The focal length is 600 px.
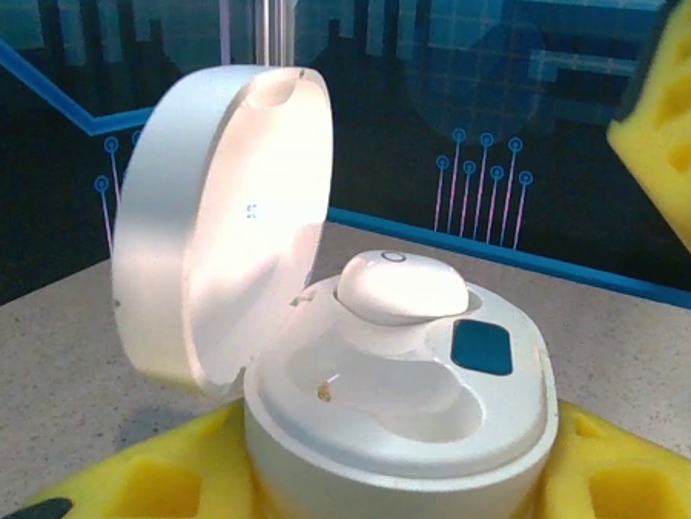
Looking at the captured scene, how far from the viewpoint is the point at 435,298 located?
0.090 metres

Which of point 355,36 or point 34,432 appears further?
point 355,36

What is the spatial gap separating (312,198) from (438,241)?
693 mm

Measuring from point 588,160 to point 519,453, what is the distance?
2.213ft

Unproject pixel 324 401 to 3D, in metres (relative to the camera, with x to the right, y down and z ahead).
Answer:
(-0.002, 0.016, 0.068)

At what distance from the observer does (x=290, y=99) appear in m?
0.087

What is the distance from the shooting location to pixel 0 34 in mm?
525

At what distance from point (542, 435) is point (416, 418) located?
14 mm

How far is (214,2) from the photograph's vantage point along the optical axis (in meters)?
0.722

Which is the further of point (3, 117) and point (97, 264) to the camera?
point (97, 264)

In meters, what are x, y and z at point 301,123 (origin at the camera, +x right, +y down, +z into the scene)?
(-0.007, -0.021, 0.092)

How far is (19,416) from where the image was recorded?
449 mm

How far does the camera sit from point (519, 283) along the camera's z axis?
0.655 m

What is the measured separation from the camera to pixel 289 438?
2.55 inches

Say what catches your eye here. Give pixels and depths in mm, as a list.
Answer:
- lid [215,240]: 79 mm
- round white charging case [392,444]: 62 mm

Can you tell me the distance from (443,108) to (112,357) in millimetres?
470

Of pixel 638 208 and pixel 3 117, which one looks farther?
pixel 638 208

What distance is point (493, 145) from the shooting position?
721 millimetres
